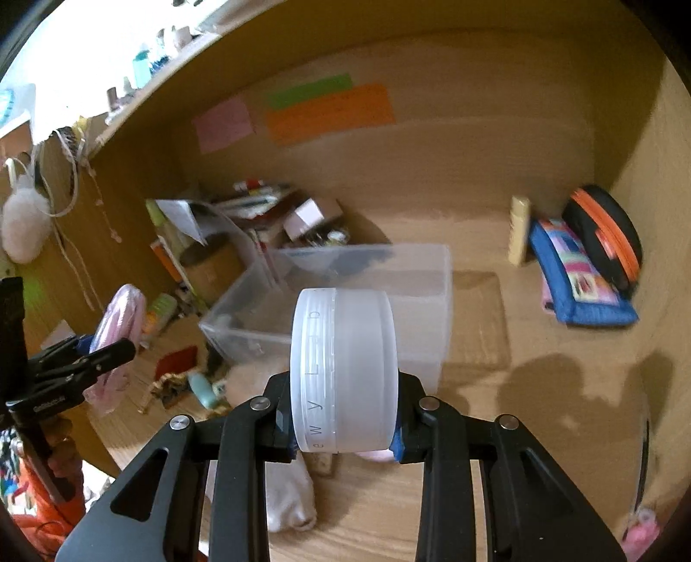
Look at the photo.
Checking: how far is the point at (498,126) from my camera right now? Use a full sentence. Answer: From the lens, the point at (498,126) is about 26.4 centimetres away.
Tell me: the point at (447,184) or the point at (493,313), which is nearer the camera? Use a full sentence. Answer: Between the point at (493,313) and the point at (447,184), the nearer to the camera turns out to be the point at (493,313).
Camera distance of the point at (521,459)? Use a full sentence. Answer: In this image, the depth of the point at (521,459) is roughly 4.8 centimetres.
